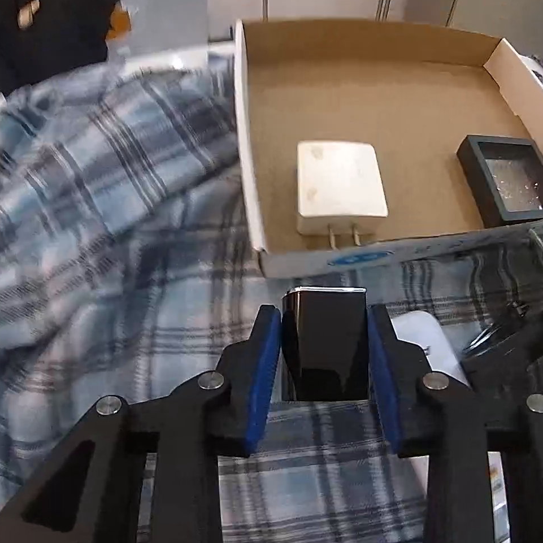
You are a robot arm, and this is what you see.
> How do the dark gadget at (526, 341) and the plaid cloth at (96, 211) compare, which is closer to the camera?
The dark gadget sits closer.
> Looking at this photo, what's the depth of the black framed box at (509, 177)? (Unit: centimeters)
22.3 centimeters, roughly.
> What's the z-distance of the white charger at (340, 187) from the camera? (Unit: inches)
Its depth is about 7.2 inches.
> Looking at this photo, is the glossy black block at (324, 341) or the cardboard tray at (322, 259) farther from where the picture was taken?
The cardboard tray is further away.
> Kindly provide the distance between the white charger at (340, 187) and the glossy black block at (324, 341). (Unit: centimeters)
approx 9.3 centimeters
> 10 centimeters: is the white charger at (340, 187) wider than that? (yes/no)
no
